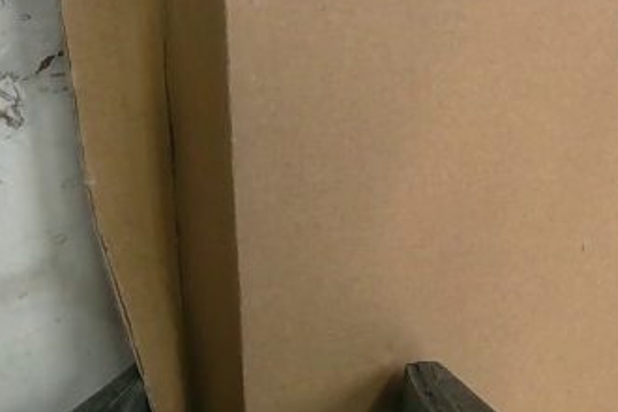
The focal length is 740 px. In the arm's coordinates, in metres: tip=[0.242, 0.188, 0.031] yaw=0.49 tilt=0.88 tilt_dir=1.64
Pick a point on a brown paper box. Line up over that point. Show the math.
Brown paper box: pixel (431, 42)
Where the gripper would land: (282, 374)
Error right in the picture ≈ 0.028 m
Error up in the picture ≈ 0.065 m
Picture right, in the arm's axes = (cos(yaw), sin(yaw)) = (cos(0.49), sin(0.49)) = (0.882, 0.471)
Picture up, in the arm's axes = (-sin(yaw), cos(yaw)) = (-0.471, 0.882)
Move = error right × picture right + error up × picture up = 0.028 × (0.882, 0.471) + 0.065 × (-0.471, 0.882) = (-0.006, 0.071) m
Goal = tip + move = (0.242, 0.188) + (-0.006, 0.071) = (0.236, 0.259) m
Length of the move = √((-0.006)² + 0.071²) = 0.071 m
Lined up to begin with (within 0.02 m)? 0.071 ≥ 0.02, so no
